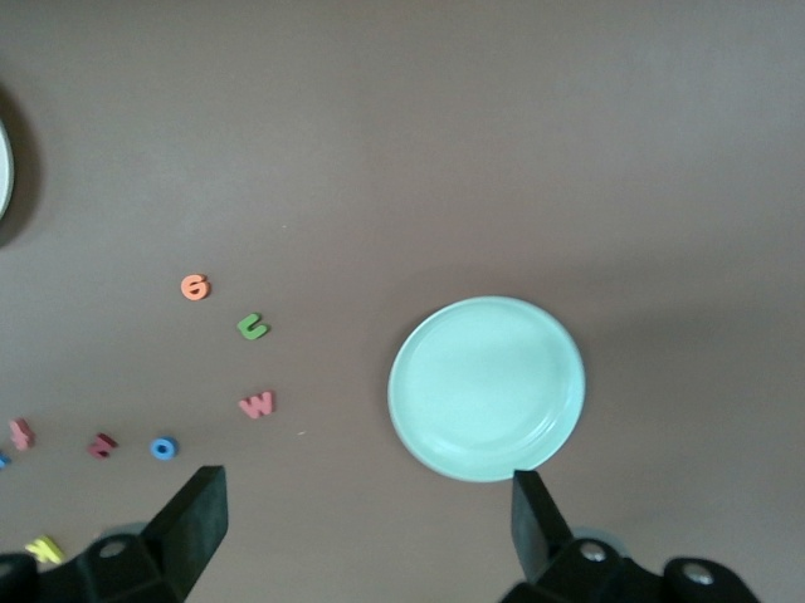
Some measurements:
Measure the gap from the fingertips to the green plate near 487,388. 36.4 centimeters
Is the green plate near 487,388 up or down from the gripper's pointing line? down
